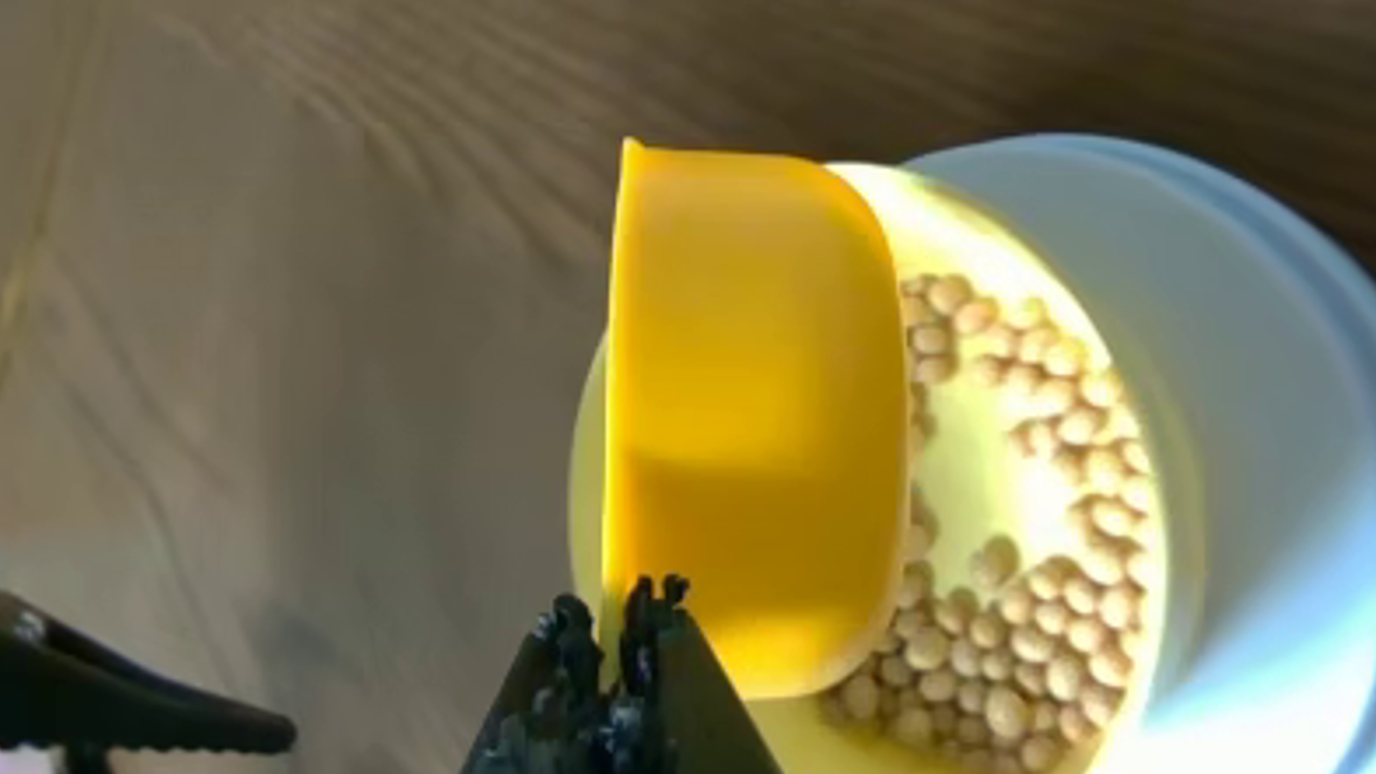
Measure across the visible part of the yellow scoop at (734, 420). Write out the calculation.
Physical size ≈ 3.1 cm
Opposite edges: (606, 417), (900, 426)
Size in the image = √((900 - 606)² + (426 - 417)²) = 294 px
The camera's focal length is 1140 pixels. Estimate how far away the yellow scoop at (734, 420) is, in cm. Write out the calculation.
Distance from the camera = focal length · physical size / size in the image = 1140 · 3.1 / 294 = 12.0 cm
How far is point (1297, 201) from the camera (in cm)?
21.5
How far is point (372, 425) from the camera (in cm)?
46.2
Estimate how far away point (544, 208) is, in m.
0.393
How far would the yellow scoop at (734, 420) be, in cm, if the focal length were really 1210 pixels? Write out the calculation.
Distance from the camera = focal length · physical size / size in the image = 1210 · 3.1 / 294 = 12.8 cm
